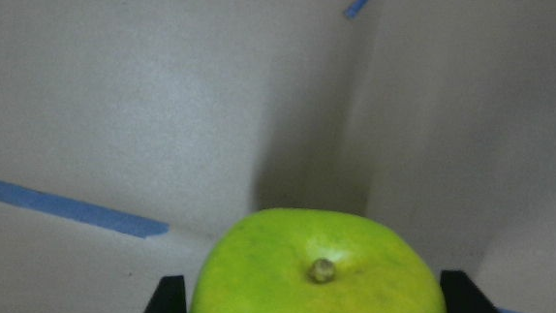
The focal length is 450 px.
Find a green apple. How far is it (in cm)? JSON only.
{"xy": [297, 283], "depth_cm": 12.2}
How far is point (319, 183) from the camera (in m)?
0.168
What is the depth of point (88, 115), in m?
0.172
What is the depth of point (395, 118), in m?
0.155
